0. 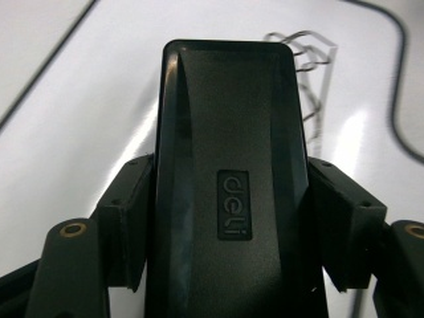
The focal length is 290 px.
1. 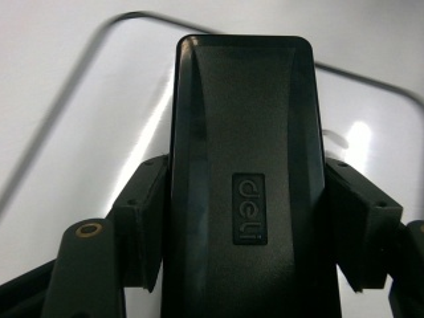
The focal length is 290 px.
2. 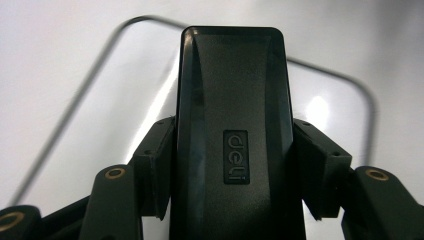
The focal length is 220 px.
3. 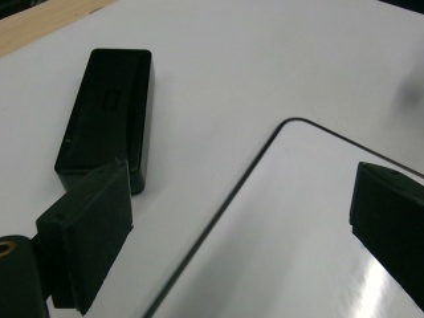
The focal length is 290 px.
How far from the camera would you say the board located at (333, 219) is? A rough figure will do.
19 cm or so.
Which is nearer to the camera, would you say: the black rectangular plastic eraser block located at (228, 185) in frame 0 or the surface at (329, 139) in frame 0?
Closer: the black rectangular plastic eraser block located at (228, 185) in frame 0
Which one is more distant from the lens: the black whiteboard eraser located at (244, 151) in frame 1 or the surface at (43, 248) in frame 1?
The surface at (43, 248) in frame 1 is further.
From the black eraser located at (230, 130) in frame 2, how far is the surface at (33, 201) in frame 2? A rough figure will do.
Around 11 cm.
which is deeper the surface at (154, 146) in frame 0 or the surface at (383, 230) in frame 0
The surface at (154, 146) in frame 0, I'd say.
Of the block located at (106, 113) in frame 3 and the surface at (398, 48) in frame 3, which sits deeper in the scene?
The surface at (398, 48) in frame 3, by depth.
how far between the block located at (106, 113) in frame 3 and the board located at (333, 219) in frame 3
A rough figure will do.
Looks like 16 cm.
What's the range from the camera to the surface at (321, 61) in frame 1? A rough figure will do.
The depth is 14 cm.
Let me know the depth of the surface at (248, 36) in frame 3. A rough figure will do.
Around 32 cm.
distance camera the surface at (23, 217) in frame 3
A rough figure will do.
Roughly 17 cm from the viewpoint.
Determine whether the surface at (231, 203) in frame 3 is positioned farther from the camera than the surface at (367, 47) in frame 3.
no
